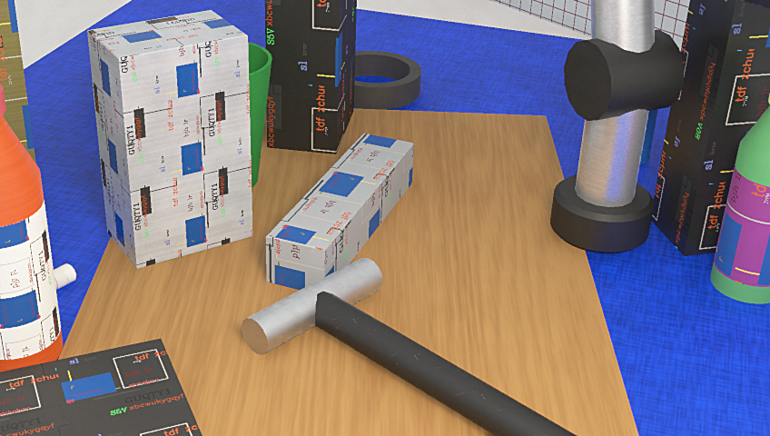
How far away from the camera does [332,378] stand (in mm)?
717

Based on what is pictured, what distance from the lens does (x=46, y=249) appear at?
688 millimetres

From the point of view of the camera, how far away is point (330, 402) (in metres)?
0.696

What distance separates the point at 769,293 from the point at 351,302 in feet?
1.017

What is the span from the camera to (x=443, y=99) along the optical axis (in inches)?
44.12

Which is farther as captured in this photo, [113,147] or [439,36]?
[439,36]

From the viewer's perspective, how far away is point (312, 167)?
0.974 m

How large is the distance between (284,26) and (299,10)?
0.066ft

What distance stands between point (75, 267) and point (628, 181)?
426 millimetres

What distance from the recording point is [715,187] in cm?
84.4

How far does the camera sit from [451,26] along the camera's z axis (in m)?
1.307

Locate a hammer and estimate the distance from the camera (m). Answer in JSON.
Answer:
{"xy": [389, 350], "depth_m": 0.711}

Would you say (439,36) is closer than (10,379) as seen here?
No

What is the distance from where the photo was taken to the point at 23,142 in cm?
86.4

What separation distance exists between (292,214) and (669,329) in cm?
28.6

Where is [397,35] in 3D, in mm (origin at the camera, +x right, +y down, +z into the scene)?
(14, -211, 1273)

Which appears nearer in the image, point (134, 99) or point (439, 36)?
point (134, 99)

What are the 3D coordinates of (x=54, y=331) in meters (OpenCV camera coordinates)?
(-0.214, 0.073, 0.713)
